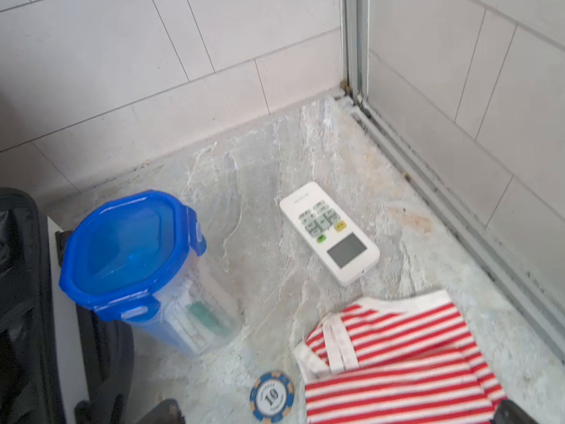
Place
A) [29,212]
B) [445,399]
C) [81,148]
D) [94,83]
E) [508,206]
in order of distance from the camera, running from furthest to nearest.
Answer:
[81,148]
[94,83]
[29,212]
[508,206]
[445,399]

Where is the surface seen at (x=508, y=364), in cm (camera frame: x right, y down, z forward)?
(20.6, 13.0, 25.7)

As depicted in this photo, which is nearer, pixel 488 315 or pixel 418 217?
pixel 488 315

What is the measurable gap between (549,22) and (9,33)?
1.675ft

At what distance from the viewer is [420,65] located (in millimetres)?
392

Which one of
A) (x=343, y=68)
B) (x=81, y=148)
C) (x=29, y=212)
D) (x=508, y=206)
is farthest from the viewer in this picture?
(x=343, y=68)

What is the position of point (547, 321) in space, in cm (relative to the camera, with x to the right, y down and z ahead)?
(26.0, 10.0, 27.4)

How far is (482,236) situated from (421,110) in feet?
0.59

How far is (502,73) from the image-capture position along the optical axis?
0.27m

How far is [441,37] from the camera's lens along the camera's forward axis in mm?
339

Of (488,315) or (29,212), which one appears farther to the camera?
(29,212)

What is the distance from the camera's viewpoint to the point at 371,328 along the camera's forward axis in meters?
0.30

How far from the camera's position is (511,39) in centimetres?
25.4

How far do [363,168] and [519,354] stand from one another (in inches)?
10.46

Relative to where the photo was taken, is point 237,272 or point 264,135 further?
point 264,135

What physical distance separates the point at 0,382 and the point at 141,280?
0.616 feet

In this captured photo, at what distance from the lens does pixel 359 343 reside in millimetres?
294

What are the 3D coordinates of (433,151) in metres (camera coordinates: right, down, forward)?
(0.212, -0.078, 0.426)

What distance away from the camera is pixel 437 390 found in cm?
25.8

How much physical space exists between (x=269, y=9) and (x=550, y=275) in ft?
1.53

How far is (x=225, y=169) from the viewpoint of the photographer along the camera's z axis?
47.8 centimetres

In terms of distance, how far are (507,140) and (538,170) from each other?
0.04 meters

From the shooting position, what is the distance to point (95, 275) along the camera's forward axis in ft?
0.74
